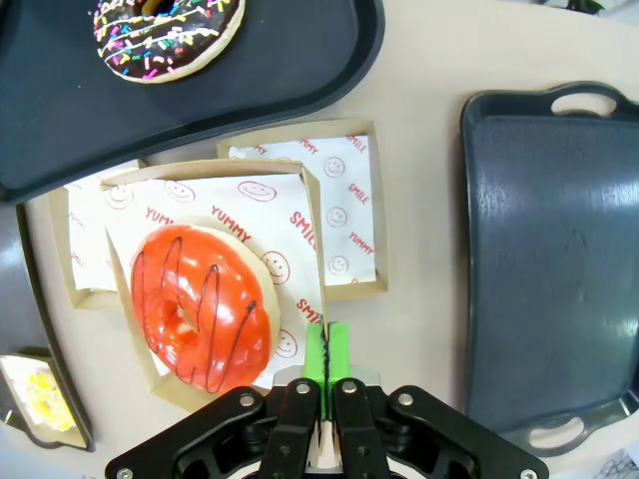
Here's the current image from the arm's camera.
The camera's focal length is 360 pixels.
Prompt: I want to know how far the point at (31, 305) is from the camera.
A. 14 inches
B. 24 inches
Response: A. 14 inches

Prompt: Please compute the straight-line distance between the point at (504, 267) and the red donut @ (201, 304).
A. 11 inches
B. 5 inches
Response: A. 11 inches

Prompt: I'd like to know the distance between the point at (236, 321) and the carton @ (312, 240). Roughly is fine.
Response: 2 inches

Prompt: Can you tell how far the carton @ (312, 240) is from the camera?
A. 15 inches
B. 4 inches
C. 6 inches
D. 9 inches
Response: C. 6 inches

